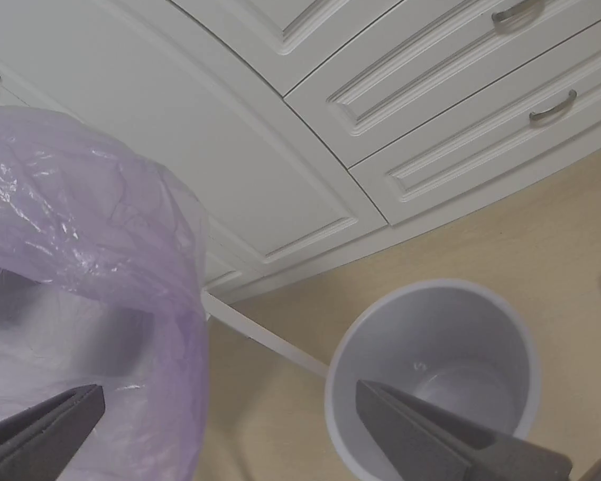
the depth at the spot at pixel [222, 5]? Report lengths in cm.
About 32.4 cm
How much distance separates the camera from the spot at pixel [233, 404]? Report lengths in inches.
About 27.2 in
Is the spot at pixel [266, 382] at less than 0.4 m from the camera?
No
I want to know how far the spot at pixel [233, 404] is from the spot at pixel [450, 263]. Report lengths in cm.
About 65.7 cm
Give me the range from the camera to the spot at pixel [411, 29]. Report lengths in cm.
About 34.6 cm
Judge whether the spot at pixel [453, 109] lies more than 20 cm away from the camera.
Yes
